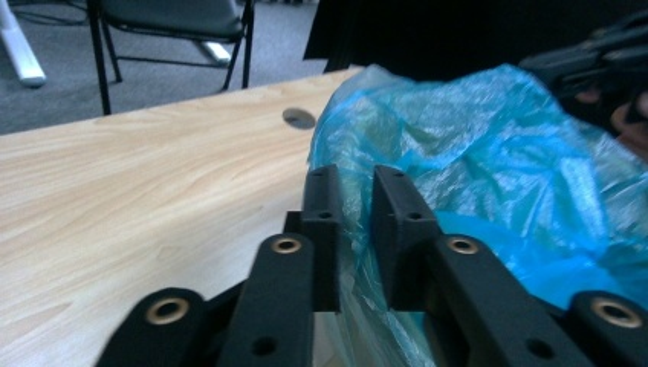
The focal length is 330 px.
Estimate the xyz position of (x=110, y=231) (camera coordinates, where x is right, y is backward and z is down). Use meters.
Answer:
(-0.184, -0.285, 0.041)

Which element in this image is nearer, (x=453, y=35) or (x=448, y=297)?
(x=448, y=297)

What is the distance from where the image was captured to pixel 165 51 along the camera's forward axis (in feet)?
5.028

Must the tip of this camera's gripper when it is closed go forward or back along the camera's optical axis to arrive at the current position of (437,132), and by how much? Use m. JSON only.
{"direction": "forward", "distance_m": 0.058}

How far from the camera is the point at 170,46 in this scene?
1569 millimetres

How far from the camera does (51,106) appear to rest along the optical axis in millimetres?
1140

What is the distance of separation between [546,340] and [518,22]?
4.411 ft

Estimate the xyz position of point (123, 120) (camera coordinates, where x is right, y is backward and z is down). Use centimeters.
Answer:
(-22.9, -37.6, -7.3)

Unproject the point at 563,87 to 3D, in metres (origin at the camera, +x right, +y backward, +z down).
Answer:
(0.167, -0.229, -0.067)

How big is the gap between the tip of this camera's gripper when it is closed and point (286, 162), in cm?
30.2

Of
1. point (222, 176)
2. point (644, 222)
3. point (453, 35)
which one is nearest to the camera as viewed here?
point (644, 222)

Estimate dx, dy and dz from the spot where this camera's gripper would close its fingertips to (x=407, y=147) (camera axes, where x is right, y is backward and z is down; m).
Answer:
(0.032, -0.053, -0.026)

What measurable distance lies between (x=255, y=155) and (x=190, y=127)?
0.282 ft

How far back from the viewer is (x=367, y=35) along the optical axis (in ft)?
4.780

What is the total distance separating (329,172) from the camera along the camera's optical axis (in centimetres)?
10.5

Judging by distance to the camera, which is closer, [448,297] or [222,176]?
[448,297]

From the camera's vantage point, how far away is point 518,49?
1124 mm

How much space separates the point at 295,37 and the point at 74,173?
1969 millimetres

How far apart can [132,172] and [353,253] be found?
30.9cm

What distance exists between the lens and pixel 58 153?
1.056ft

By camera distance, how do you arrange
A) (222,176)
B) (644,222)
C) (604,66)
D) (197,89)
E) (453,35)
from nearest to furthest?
(644,222)
(604,66)
(222,176)
(453,35)
(197,89)

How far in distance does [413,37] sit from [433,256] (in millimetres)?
1453

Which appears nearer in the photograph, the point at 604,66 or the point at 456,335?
the point at 456,335

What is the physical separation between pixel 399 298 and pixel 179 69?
5.400 ft

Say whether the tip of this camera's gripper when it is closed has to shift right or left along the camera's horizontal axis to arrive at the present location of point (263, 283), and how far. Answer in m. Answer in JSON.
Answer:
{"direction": "left", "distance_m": 0.020}

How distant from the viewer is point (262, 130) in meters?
0.435

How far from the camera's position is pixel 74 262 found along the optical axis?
260 mm
